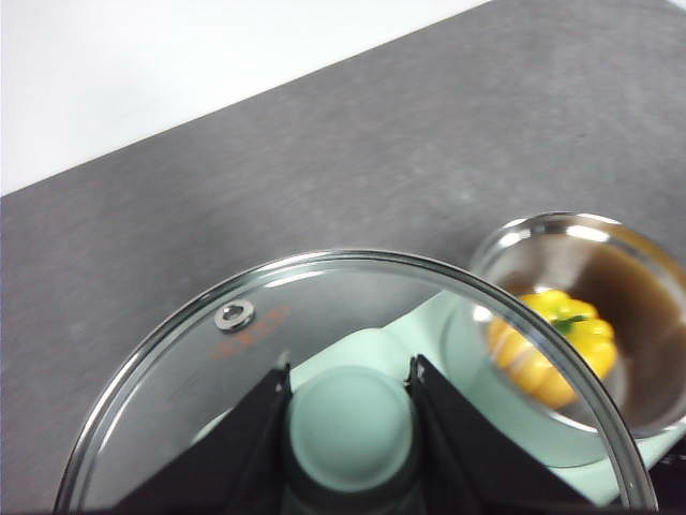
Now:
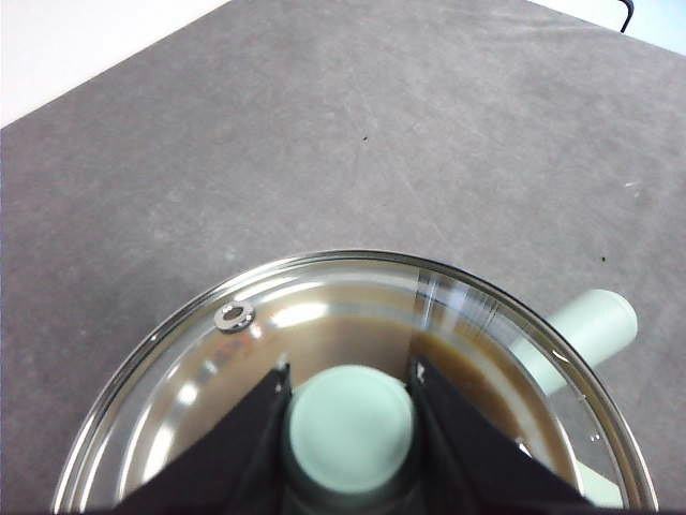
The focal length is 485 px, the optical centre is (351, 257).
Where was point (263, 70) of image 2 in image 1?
[507, 64]
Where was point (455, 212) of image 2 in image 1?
[645, 210]
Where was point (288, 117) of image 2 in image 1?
[522, 106]
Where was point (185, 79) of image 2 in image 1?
[447, 61]
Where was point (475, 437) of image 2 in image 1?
on the gripper
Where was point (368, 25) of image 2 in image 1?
[601, 43]
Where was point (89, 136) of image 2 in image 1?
[375, 90]
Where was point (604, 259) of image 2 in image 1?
out of view
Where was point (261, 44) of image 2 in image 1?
[508, 43]
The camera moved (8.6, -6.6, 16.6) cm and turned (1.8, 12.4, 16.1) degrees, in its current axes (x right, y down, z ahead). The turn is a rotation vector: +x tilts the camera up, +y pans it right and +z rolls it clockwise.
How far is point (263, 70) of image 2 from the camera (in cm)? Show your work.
In image 1: (507, 64)
Lens distortion: small
Corrected for the turn = (507, 64) rotated by (-1.8, -12.4, -16.1) degrees = (343, 67)
Parallax in x = 343 − 263 = 80 px
Pixels from centre = 343 − 351 = -8 px
Depth = (focal length × move right − pixels from centre × move ahead) ÷ parallax = (485 × 8.6 − (-8) × 16.6) ÷ 80 = (4171 − (-132.8)) ÷ 80 = 4303.8 ÷ 80 = 53.8 cm
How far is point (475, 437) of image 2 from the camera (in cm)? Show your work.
In image 1: it moves with the camera, so can't triangulate
Depth ≈ 8.3 cm
